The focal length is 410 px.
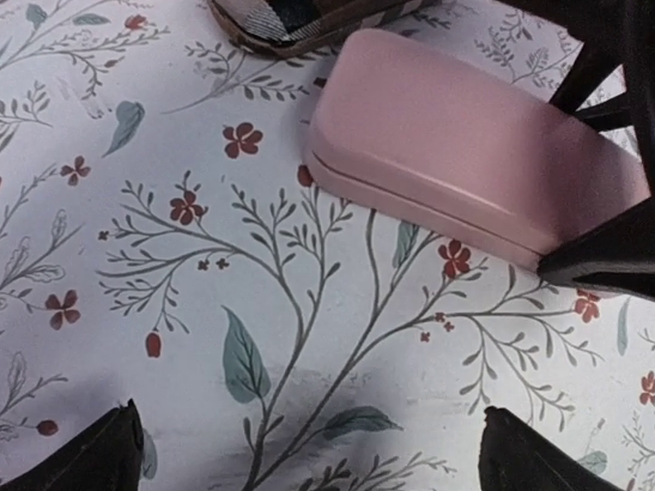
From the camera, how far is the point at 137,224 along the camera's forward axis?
13.5 cm

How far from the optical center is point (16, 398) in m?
0.105

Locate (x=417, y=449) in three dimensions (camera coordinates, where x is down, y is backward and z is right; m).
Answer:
(0.071, -0.128, 0.032)

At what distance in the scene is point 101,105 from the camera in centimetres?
14.8

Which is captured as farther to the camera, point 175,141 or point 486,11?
point 486,11

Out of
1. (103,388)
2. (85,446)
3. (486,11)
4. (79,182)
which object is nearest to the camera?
(85,446)

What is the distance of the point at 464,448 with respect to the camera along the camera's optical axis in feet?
0.429

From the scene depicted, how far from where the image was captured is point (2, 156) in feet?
0.432

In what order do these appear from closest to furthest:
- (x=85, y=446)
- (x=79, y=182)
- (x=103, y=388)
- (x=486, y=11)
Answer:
(x=85, y=446) < (x=103, y=388) < (x=79, y=182) < (x=486, y=11)

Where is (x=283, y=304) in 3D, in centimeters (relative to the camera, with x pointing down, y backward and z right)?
(2.0, -13.7, -1.5)

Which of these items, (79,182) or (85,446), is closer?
(85,446)

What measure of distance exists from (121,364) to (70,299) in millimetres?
30

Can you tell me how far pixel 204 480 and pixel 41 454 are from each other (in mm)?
58

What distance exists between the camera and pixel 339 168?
13.7 centimetres

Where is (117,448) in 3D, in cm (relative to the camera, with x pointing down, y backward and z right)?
(4.9, -8.0, -4.9)

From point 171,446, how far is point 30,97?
159mm

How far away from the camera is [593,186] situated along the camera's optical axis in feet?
0.469

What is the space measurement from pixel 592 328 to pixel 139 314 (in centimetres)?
18.7

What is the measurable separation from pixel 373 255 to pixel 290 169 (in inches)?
1.79

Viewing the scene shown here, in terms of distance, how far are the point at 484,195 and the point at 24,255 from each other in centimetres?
16.6

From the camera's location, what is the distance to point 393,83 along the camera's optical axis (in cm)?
14.1

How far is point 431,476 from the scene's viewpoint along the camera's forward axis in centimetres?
12.5

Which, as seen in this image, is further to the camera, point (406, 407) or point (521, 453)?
point (406, 407)
